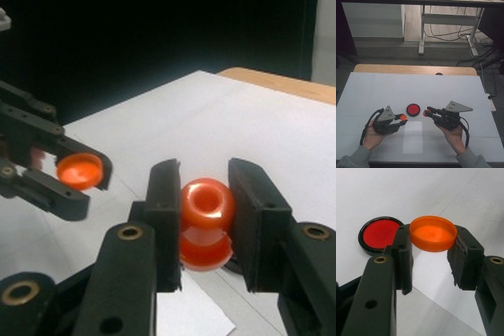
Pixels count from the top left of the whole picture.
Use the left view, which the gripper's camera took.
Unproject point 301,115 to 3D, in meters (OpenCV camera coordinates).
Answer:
(0.183, -0.072, 0.409)

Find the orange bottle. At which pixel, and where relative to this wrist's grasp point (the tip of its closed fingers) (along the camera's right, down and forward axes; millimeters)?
(206,223), offset (-1, 10, -22)

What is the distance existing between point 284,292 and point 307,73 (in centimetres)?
179.6

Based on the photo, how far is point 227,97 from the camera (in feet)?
1.630

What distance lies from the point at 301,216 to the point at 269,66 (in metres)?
1.018

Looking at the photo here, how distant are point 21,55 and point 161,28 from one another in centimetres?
36.7

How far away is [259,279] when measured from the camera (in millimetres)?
77

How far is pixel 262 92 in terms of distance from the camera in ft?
1.606

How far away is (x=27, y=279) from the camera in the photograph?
61 millimetres

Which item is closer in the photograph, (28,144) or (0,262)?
(28,144)

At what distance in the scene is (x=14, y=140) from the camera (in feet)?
0.697

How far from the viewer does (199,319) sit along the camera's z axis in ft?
0.682

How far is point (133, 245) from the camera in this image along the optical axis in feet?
0.214

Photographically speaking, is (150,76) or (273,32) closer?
(150,76)

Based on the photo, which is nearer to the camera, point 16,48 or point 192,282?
point 192,282

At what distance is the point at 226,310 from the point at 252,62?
3.372 feet

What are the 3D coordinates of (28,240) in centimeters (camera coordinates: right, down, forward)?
(-13.9, 7.2, 30.8)

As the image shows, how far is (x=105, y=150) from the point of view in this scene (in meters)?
0.428
